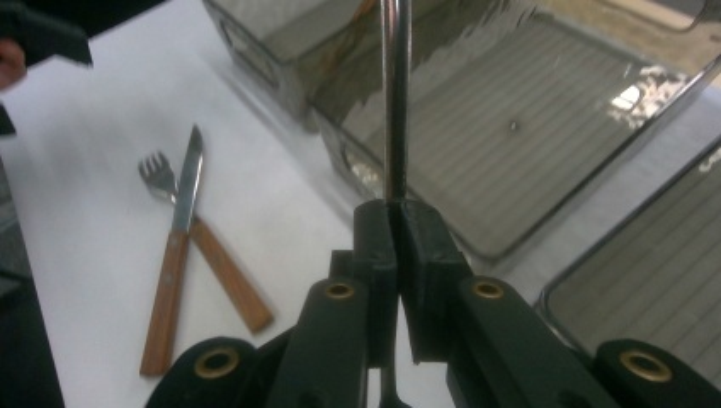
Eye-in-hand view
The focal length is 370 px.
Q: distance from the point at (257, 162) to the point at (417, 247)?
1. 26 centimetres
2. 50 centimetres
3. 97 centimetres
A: 1
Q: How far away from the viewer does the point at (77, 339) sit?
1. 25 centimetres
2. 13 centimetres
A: 1
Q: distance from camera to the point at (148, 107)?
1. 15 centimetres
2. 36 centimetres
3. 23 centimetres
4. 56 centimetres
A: 2
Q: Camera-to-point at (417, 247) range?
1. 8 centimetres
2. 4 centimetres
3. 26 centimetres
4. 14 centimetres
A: 1
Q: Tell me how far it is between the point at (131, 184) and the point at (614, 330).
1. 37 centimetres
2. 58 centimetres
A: 1
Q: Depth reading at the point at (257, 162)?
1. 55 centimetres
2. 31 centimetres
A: 2
